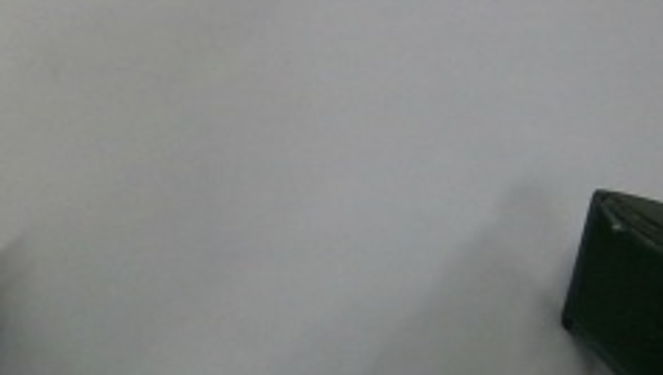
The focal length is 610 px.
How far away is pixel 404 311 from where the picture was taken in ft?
0.335

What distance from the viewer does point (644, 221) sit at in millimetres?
82

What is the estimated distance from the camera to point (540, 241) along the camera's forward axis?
113 mm

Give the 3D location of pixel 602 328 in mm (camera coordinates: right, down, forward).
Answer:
(36, 19, 87)

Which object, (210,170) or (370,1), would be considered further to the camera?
(370,1)

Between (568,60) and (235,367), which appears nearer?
(235,367)

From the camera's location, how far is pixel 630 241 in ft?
0.268

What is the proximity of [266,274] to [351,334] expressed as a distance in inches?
0.66

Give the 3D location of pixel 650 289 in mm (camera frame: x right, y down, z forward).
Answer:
(38, 12, 79)

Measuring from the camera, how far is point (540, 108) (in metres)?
0.126

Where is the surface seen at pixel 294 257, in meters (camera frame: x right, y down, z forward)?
(-0.006, 0.012, 0.103)

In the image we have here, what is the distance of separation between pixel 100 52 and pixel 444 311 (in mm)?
80

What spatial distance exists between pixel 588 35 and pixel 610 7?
1.0 cm

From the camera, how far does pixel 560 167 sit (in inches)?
4.74

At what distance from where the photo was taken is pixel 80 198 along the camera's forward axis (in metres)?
0.101

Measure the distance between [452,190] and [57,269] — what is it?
0.230 ft

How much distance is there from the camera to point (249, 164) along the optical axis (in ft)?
0.360

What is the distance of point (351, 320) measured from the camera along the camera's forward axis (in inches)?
3.93

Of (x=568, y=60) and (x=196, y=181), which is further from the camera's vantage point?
(x=568, y=60)

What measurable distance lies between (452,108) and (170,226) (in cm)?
5.8

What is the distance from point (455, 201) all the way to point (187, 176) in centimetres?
4.8
